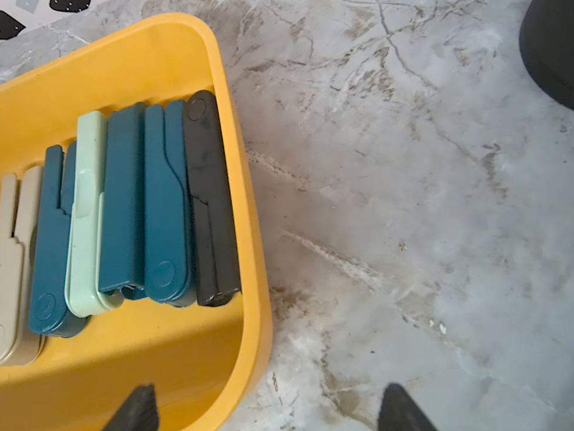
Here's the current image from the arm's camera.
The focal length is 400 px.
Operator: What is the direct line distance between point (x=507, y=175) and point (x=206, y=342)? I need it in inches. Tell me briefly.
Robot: Point (x=507, y=175) and point (x=206, y=342) are 8.2 inches apart.
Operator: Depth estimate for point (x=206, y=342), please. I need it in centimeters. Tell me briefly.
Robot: Point (x=206, y=342) has a depth from the camera of 25.7 centimeters.
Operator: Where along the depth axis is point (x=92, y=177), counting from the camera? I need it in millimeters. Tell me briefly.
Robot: Measured from the camera, point (x=92, y=177) is 278 millimeters away.
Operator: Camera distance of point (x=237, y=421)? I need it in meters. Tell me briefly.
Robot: In camera coordinates, point (x=237, y=421) has a depth of 0.241 meters.
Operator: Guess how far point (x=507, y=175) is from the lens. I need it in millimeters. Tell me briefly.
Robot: Point (x=507, y=175) appears at a camera distance of 240 millimeters.
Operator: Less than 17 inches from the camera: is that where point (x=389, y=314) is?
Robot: yes
